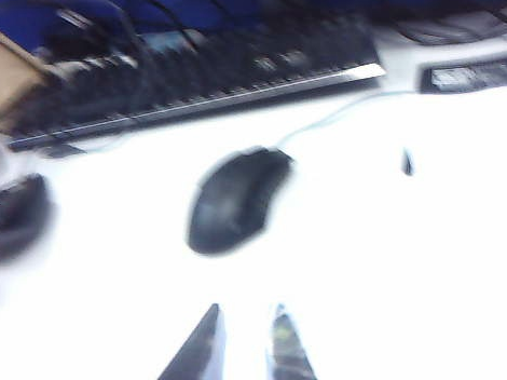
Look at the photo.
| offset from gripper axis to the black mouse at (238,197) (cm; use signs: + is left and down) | 3.6, 16.2 |
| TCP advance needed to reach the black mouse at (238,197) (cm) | 22.2 |
